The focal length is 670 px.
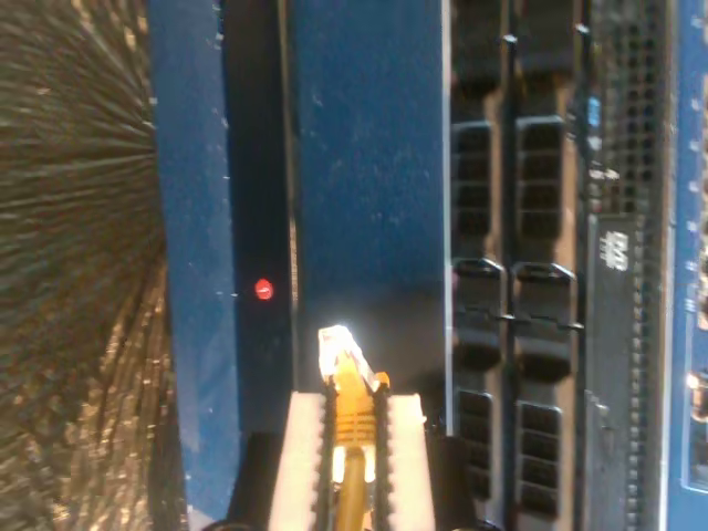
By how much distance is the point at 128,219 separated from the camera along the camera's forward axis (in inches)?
10.68

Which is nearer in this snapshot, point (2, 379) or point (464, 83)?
point (2, 379)

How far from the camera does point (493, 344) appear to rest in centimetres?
28.0

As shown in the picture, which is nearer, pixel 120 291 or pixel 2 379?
pixel 2 379

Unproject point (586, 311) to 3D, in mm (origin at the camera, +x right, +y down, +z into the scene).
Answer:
(85, 18, 258)

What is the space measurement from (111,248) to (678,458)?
230 mm

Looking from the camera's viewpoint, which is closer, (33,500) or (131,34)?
(33,500)

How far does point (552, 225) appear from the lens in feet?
0.845

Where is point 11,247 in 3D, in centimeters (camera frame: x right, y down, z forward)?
(-12.0, -0.6, 23.2)

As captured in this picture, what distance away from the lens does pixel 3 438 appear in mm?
233

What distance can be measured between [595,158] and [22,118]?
0.665ft

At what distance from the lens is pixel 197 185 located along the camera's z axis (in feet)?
1.133

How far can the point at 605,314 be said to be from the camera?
0.254 meters

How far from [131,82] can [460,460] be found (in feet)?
0.625

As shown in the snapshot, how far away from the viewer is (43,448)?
245 mm

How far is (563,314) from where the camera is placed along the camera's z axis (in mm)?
263

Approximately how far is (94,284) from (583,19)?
8.11 inches
